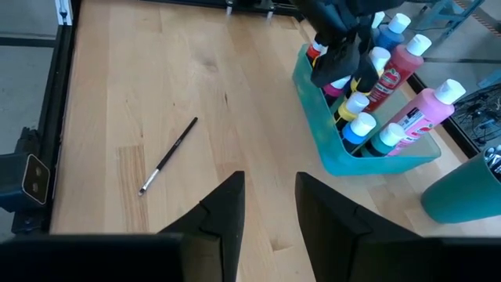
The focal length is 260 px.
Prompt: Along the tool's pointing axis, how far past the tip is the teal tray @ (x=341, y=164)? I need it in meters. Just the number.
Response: 0.244

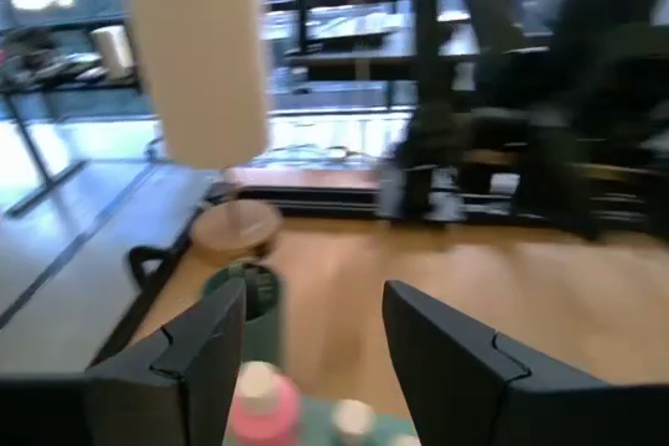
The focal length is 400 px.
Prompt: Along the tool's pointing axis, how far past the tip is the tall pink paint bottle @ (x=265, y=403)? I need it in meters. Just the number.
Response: 0.105

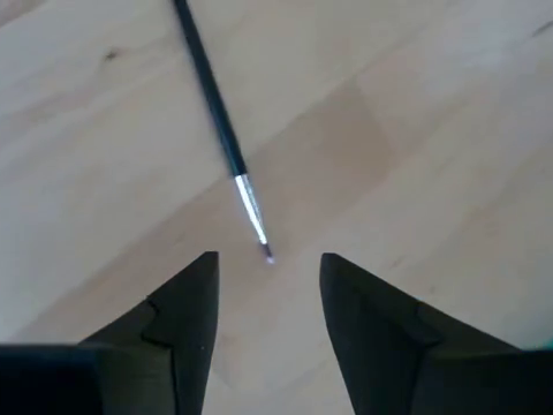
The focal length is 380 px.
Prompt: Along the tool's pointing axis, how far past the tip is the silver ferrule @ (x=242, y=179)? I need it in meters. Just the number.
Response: 0.057

